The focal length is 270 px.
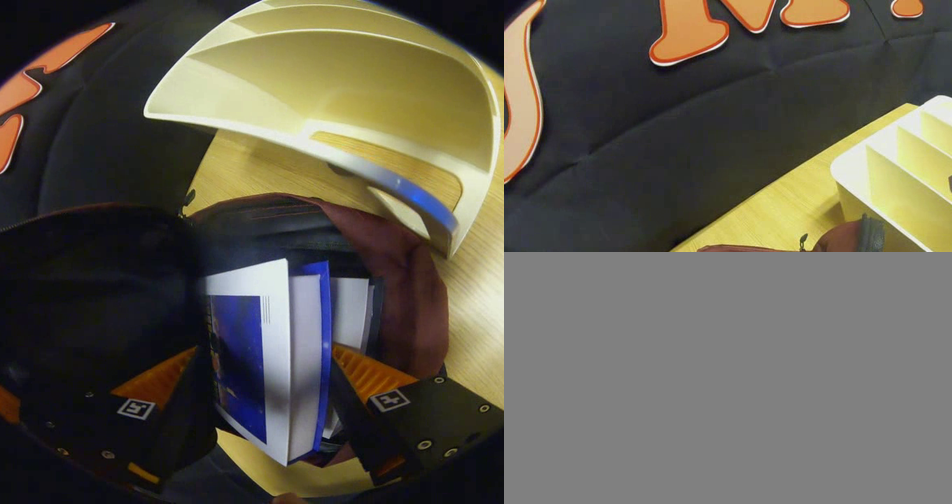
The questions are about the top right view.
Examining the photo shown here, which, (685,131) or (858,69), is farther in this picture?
(858,69)

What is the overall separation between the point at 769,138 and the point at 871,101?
32.3 centimetres

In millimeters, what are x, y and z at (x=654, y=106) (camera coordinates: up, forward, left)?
(39, 391, 114)

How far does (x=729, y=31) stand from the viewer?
389 mm

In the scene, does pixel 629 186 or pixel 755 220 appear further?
pixel 755 220

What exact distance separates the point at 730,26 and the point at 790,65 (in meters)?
0.149

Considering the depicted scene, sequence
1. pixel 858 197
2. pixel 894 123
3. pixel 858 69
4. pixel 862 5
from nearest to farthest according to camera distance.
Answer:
pixel 858 197, pixel 894 123, pixel 862 5, pixel 858 69

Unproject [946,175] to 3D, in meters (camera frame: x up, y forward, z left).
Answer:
(-0.070, 0.289, -0.333)

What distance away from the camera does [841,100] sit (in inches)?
22.37

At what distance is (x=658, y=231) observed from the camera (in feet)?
1.613

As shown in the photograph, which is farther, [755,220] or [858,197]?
[755,220]

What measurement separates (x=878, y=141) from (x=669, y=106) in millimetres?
335

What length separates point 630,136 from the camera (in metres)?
0.391

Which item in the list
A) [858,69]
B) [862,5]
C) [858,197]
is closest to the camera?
[858,197]

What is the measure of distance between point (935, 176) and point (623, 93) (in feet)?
1.665

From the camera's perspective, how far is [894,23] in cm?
51.2

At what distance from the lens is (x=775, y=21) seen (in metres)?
0.413

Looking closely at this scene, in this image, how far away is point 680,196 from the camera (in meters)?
0.484

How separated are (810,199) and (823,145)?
175mm

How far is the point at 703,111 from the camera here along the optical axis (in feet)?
1.416

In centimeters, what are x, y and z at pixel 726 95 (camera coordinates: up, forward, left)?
(5.7, 43.8, 0.5)

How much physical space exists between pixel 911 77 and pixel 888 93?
0.379ft

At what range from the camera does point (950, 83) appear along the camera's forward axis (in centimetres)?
68.8
